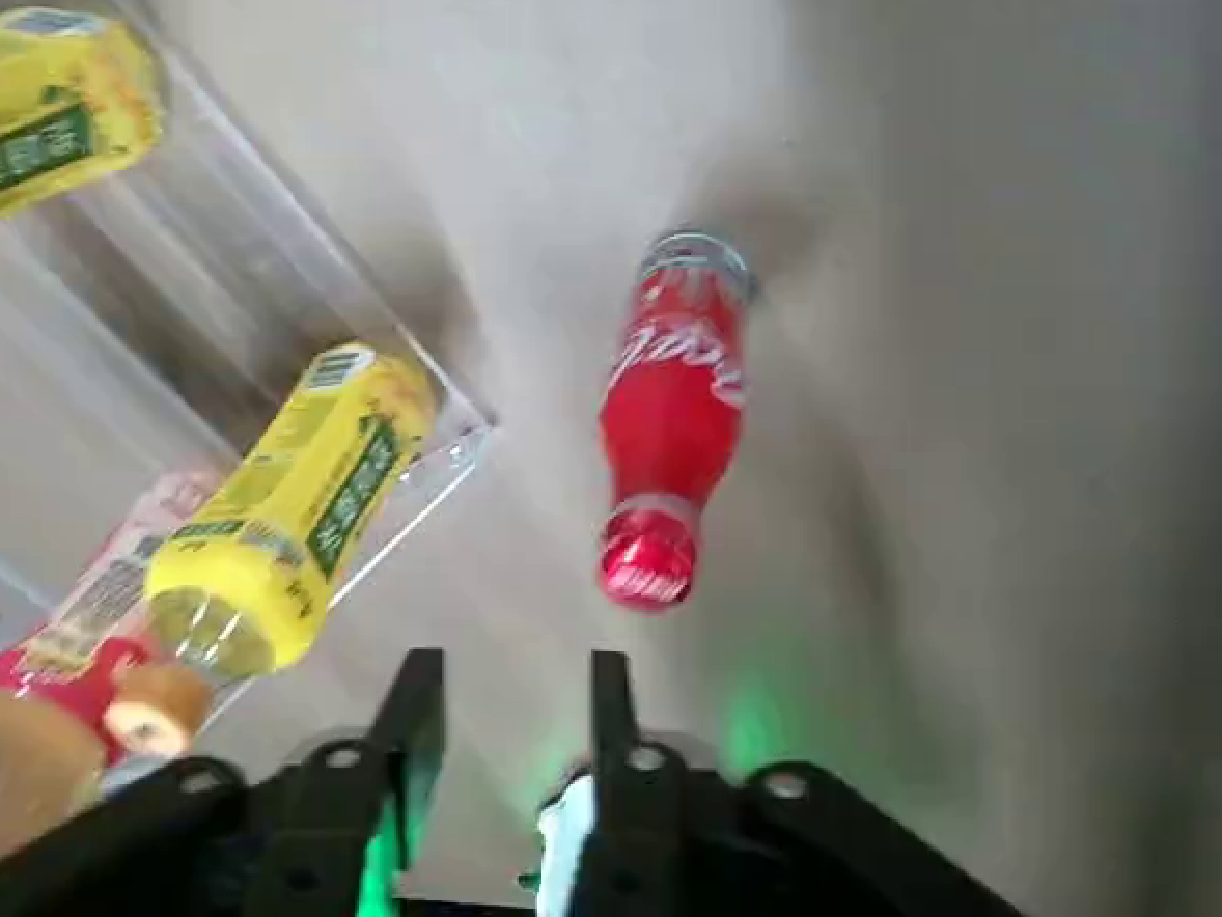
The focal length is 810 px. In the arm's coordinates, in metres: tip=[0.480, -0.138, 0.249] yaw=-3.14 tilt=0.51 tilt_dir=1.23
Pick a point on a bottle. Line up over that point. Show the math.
Bottle: pixel (671, 418)
Going straight down, the gripper lands at: (658, 225)
Offset right in the picture ≈ 0.020 m
Offset up in the picture ≈ -0.005 m
Picture right, in the arm's axes = (cos(yaw), sin(yaw)) = (cos(-3.14), sin(-3.14)) = (-1.000, -0.002)
Picture up, in the arm's axes = (-sin(yaw), cos(yaw)) = (0.002, -1.000)
Move = offset right × picture right + offset up × picture up = 0.020 × (-1.000, -0.002) + (-0.005) × (0.002, -1.000) = (-0.020, 0.005) m
New position = tip + move = (0.480, -0.138) + (-0.020, 0.005) = (0.460, -0.133) m
Distance to move = √((-0.020)² + 0.005²) = 0.021 m
Lined up before moving (within 0.02 m)? 0.021 ≥ 0.02, so no
